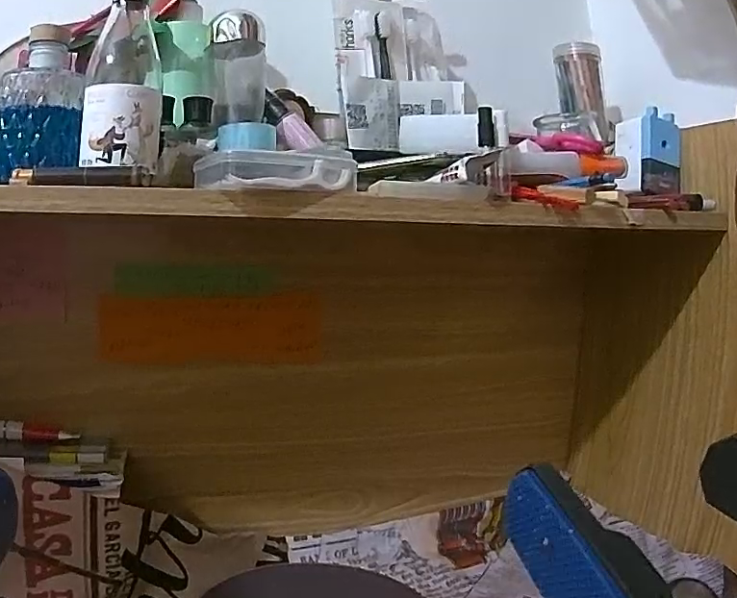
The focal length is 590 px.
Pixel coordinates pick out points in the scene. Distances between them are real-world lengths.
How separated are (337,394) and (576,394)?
293 millimetres

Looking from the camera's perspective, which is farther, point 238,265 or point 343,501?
point 343,501

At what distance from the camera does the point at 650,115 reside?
48.7cm

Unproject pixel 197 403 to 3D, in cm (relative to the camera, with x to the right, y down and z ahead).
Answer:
(-15.7, 9.8, 52.9)

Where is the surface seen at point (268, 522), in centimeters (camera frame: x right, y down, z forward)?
(-9.5, 22.6, 56.1)

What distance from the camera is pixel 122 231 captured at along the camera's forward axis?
1.615 feet

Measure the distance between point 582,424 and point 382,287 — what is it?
29.4 centimetres

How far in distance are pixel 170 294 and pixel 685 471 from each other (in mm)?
517

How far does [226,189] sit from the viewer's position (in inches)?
12.24

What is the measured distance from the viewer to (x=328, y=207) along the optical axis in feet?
1.09

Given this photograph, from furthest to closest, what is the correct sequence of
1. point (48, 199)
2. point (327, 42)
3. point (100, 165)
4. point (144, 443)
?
point (327, 42) → point (144, 443) → point (100, 165) → point (48, 199)

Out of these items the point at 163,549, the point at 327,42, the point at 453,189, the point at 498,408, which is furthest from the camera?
the point at 498,408

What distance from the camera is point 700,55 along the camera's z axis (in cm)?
50.6

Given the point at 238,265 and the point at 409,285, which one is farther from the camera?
the point at 409,285

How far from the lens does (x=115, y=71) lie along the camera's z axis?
31.9cm

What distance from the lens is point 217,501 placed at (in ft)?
1.78

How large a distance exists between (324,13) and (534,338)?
41.3 centimetres

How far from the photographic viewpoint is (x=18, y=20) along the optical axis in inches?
17.54

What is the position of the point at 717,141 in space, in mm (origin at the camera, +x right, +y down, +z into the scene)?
(324, -138, 458)

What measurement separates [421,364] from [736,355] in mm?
316

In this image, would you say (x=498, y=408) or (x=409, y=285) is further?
(x=498, y=408)

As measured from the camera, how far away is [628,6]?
0.60 metres

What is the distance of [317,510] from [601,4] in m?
0.68
